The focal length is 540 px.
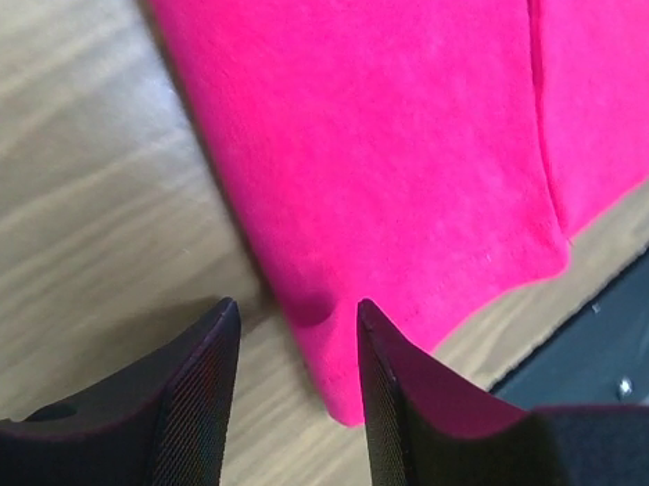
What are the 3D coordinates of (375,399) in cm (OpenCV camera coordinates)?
(0.9, 2.8, 9.6)

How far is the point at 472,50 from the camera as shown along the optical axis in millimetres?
159

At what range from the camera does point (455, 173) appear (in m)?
0.174

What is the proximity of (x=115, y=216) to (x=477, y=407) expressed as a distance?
0.090 m

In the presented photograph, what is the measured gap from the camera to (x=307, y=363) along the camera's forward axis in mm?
174

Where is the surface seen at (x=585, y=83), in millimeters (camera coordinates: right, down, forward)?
(92, -56, 192)

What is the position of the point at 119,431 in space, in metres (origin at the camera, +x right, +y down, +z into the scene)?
(-0.024, 0.022, 0.062)

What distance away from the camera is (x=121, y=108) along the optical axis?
11.7cm

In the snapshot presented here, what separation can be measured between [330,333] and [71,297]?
7.5 cm

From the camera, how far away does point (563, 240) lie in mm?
202

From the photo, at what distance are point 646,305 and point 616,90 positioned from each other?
0.504 feet

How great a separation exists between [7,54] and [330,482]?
0.589ft

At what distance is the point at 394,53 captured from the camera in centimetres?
14.5

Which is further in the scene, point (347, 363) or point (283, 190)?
point (347, 363)

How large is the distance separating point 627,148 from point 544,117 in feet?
0.196

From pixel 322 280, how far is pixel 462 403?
0.084 metres

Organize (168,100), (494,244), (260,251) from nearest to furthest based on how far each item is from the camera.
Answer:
(168,100), (260,251), (494,244)

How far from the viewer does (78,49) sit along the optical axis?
108 millimetres

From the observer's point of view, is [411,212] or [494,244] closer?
[411,212]

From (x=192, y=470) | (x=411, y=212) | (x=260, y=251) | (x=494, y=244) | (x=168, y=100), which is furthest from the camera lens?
(x=494, y=244)

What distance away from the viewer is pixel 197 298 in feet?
0.476

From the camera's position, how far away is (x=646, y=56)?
0.676 ft
